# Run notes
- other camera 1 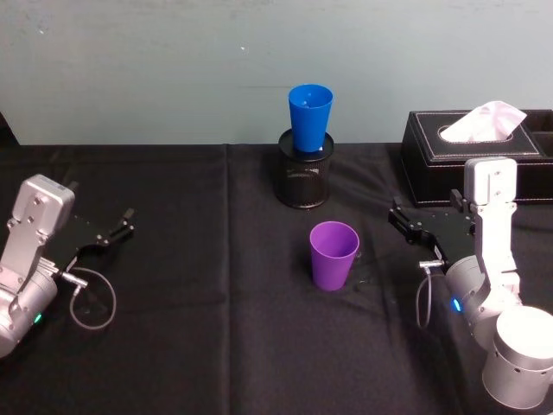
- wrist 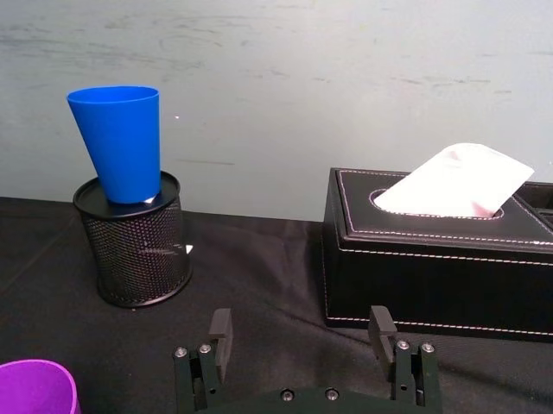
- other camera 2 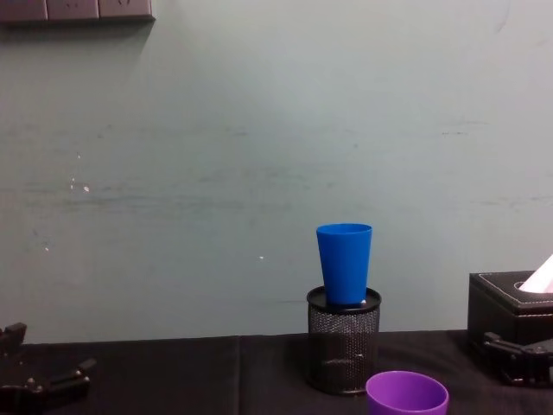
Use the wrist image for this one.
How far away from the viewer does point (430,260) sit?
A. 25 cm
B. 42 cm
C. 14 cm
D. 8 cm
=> A
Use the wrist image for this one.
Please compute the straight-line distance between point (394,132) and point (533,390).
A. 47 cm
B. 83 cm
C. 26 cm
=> A
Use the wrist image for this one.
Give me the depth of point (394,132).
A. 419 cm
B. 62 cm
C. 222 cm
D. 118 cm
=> B
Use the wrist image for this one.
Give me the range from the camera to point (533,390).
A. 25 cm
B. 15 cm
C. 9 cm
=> A
